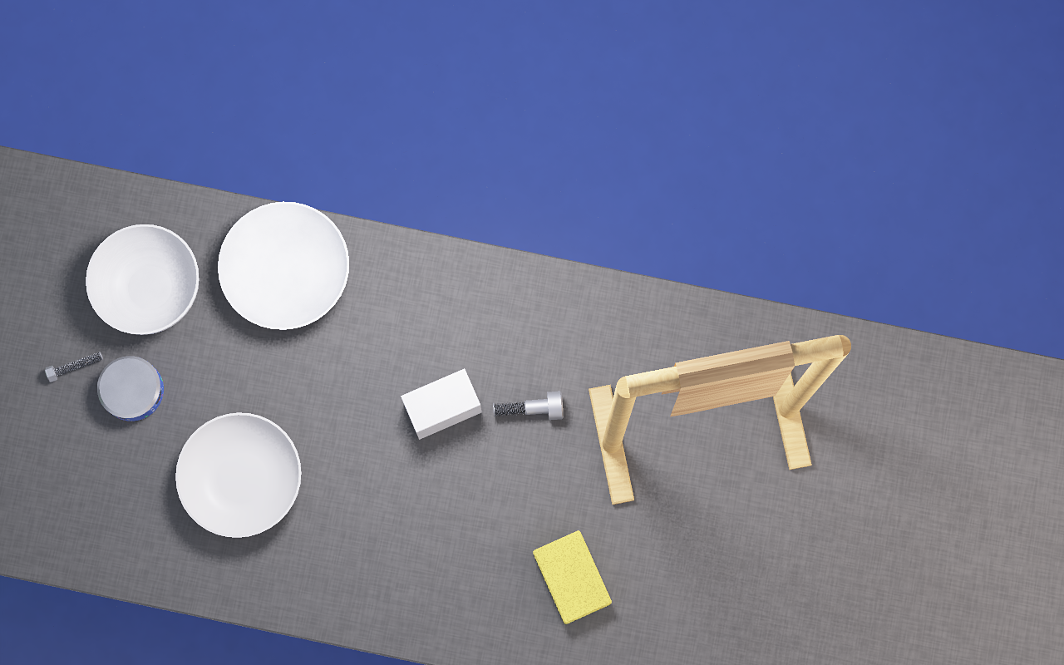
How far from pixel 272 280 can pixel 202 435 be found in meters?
0.235

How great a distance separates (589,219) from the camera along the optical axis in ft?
11.262

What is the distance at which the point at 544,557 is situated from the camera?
2599mm

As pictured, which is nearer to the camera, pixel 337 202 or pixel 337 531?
pixel 337 531

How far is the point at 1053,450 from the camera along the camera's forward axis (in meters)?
2.653

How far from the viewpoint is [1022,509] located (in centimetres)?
263.7

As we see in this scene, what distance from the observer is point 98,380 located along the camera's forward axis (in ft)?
8.664

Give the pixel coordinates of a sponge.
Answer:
(572, 577)

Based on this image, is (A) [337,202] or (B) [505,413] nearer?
(B) [505,413]

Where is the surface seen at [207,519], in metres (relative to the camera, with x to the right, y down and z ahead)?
(-0.433, 0.249, 2.612)

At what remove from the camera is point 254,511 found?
263.1 centimetres

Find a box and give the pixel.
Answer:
(441, 404)

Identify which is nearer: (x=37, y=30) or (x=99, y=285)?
(x=99, y=285)

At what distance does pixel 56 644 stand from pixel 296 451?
0.908m

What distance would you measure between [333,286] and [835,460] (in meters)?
0.722

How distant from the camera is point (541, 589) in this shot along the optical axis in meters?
2.617

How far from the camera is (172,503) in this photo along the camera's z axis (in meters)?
2.640

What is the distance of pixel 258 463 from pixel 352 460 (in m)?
0.127

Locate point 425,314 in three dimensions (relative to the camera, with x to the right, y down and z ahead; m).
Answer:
(-0.147, -0.025, 2.690)
